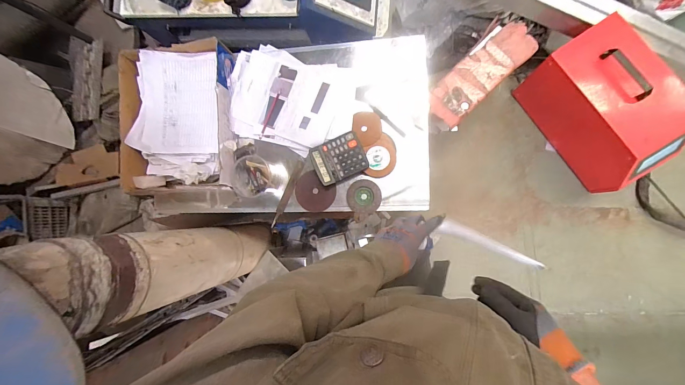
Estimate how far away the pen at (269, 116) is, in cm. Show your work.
Edge pixels: (278, 93), (260, 137)
Actual size parallel to the image plane ≈ 14.2 cm
Apparent size = √((278 − 260)² + (137 − 93)²) = 48 px
Focal length ≈ 300 px
Distance from the camera = focal length × actual size ÷ apparent size = 300 × 14.2 ÷ 48 = 88.8 cm
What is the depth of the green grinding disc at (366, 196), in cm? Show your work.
Edge pixels: (346, 196), (381, 196)
Actual size parallel to the image plane ≈ 10.0 cm
Apparent size = 381 − 346 = 35 px
Distance from the camera = focal length × actual size ÷ apparent size = 300 × 10.0 ÷ 35 = 85.7 cm
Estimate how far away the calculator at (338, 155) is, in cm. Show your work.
Edge pixels: (314, 170), (363, 148)
Actual size parallel to the image plane ≈ 15.0 cm
Apparent size = √((363 − 314)² + (170 − 148)²) = 54 px
Distance from the camera = focal length × actual size ÷ apparent size = 300 × 15.0 ÷ 54 = 83.3 cm
